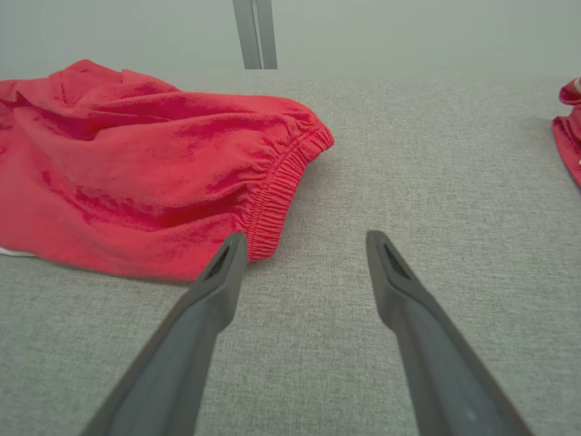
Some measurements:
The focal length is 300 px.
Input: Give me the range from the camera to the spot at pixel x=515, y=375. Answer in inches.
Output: 5.3 inches
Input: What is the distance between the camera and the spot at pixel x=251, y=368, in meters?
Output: 0.146 meters
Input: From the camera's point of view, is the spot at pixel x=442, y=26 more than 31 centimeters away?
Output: yes
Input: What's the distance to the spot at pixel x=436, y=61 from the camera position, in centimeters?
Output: 61.8 centimeters
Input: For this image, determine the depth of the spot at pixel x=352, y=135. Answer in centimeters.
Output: 25.6 centimeters
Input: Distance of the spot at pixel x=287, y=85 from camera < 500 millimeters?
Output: yes
